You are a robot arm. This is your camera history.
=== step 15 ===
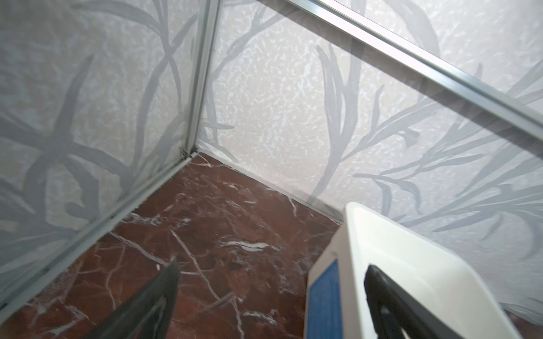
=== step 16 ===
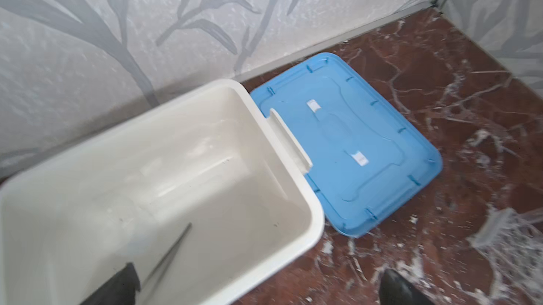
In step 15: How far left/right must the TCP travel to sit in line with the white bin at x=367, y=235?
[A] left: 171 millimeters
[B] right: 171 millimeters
B
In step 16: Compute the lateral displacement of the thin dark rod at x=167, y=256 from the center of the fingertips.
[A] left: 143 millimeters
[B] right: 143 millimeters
A
